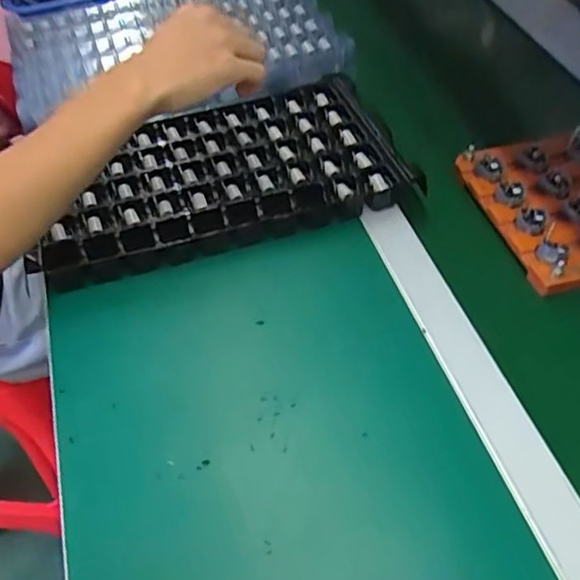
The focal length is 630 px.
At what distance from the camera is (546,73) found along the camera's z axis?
1.680 m

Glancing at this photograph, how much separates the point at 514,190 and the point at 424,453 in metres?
0.262

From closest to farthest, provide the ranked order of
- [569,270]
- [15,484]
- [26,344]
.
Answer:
[569,270]
[26,344]
[15,484]

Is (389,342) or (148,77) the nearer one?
(148,77)

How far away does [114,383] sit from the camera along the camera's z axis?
0.467 meters

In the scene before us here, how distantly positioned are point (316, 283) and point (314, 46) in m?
0.305

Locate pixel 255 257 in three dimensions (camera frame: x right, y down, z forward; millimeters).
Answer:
(-31, -27, 563)

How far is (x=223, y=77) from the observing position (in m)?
0.529

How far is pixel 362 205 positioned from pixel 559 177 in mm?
190

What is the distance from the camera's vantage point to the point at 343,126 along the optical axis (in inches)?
25.67

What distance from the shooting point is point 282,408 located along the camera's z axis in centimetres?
46.1

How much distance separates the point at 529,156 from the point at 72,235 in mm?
445

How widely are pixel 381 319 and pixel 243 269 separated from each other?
0.129 m

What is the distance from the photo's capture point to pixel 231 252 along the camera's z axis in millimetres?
566

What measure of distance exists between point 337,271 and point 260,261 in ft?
0.231

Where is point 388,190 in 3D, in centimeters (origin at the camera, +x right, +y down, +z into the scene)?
(9.0, -8.9, 59.1)

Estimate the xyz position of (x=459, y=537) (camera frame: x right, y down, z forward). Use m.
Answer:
(0.146, 0.213, 0.525)

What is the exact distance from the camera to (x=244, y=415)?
0.451 metres

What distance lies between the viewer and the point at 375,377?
1.755 ft

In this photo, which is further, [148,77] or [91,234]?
[91,234]

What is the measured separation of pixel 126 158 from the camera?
2.057ft

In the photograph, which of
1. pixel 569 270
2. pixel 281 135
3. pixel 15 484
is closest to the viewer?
pixel 569 270

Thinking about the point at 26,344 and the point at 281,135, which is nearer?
the point at 281,135
